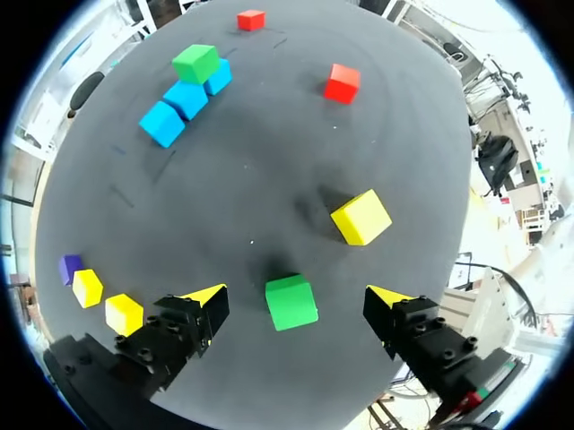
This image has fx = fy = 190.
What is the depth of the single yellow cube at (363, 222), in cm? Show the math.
Real size ~ 3.2 cm
Opposite edges: (350, 200), (374, 239)
Size in pixels = sqrt((374 - 350)**2 + (239 - 200)**2) = 46 px
Distance = focal length * real size / size in pixels = 190 * 3.2 / 46 = 13.2 cm
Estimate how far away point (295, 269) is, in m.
0.14
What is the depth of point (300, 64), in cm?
17.1
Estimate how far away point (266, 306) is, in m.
0.14
